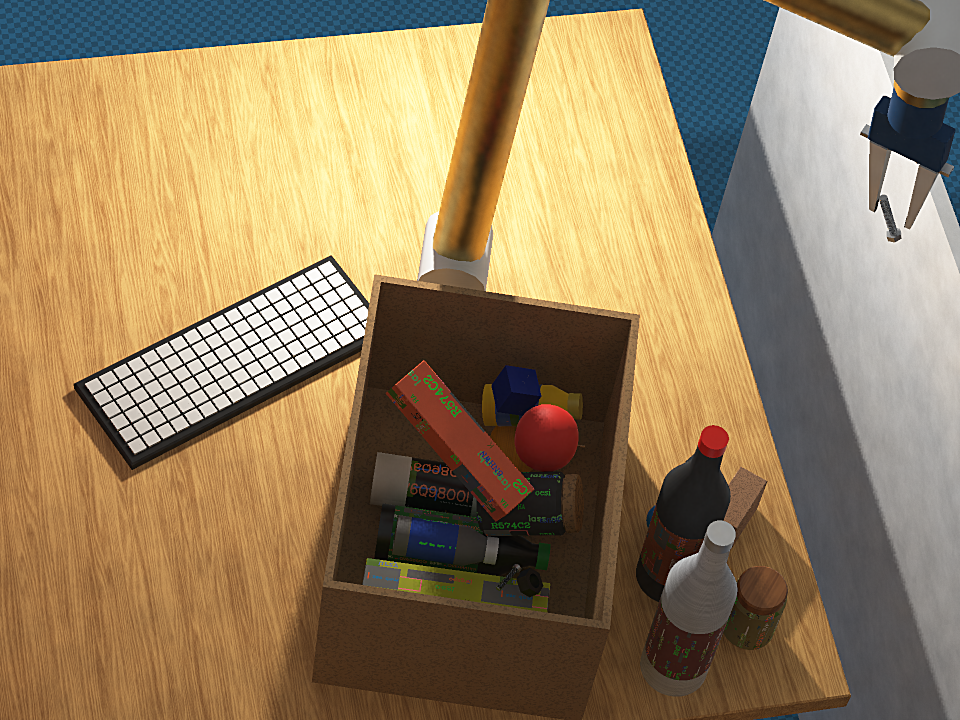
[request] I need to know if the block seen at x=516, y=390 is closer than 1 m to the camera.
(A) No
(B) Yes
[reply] (A)
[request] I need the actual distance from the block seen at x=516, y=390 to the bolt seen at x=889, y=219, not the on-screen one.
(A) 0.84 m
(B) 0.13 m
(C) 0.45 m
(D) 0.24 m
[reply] (C)
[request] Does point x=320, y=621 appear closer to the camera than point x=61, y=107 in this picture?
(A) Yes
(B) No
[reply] (A)
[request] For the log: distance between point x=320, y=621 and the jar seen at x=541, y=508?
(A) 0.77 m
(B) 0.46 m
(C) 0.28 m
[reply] (C)
